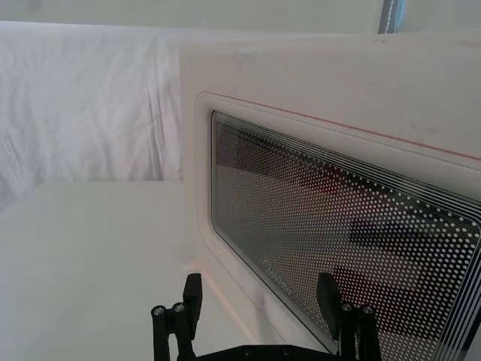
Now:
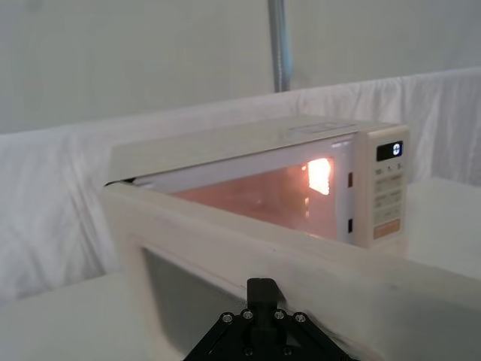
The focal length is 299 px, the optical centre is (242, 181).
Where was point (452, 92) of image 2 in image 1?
out of view
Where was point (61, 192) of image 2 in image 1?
[141, 93]
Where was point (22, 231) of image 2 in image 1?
[102, 122]
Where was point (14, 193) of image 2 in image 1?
[102, 84]
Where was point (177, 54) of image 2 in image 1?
out of view
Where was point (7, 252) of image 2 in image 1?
[87, 138]
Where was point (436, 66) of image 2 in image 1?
out of view
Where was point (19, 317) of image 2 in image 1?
[86, 192]
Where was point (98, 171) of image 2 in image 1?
[177, 79]
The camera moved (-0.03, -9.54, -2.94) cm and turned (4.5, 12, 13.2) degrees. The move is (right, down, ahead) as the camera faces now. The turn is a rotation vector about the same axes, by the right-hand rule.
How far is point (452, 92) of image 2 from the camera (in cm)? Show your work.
Same point in image 1: out of view, so can't triangulate
Depth by eye ≈ 94.2 cm
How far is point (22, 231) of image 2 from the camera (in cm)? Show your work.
Same point in image 1: (102, 122)
Lens distortion: small
Corrected for the turn = (102, 122) rotated by (-4.5, -12, -13.2) degrees = (9, 185)
Disparity in y = 185 − 231 = -46 px
Pixels from centre = 185 − 181 = 4 px
Depth = (focal length × move down − pixels from centre × move ahead) ÷ disparity = (299 × (-9.54) − 4 × (-2.94)) ÷ (-46) = (-2852.46 − (-11.76)) ÷ (-46) = -2840.7 ÷ (-46) = 61.8 cm
